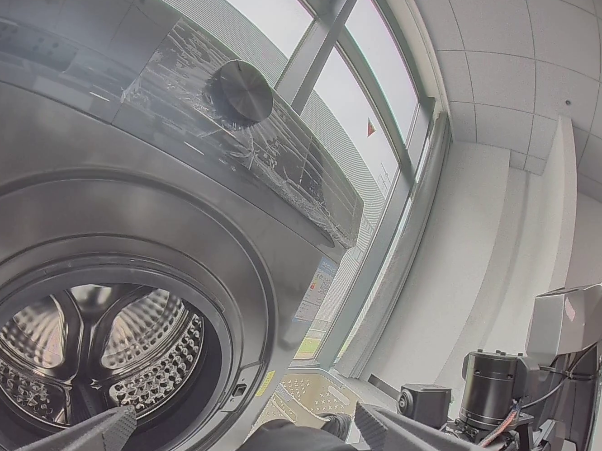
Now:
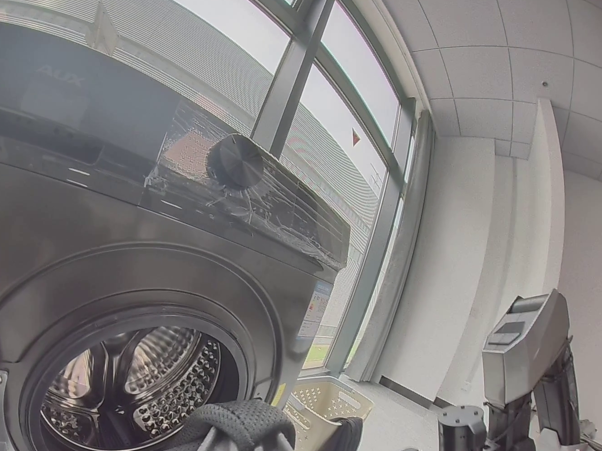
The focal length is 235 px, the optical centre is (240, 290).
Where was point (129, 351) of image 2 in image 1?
[107, 320]
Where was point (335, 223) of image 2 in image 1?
[348, 195]
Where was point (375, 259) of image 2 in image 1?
[377, 255]
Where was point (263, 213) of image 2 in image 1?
[268, 159]
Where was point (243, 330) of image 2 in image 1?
[231, 302]
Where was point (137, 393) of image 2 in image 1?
[115, 368]
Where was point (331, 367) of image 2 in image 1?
[321, 360]
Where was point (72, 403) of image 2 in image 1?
[44, 373]
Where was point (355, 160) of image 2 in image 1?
[365, 155]
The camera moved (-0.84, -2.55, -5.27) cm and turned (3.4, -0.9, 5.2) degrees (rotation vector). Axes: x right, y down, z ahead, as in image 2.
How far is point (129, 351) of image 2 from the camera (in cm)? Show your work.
Match in image 1: (107, 320)
Lens distortion: too large to triangulate
Estimated depth ≈ 51.5 cm
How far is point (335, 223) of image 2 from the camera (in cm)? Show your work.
Match in image 1: (348, 195)
Lens distortion: too large to triangulate
Estimated depth ≈ 38.5 cm
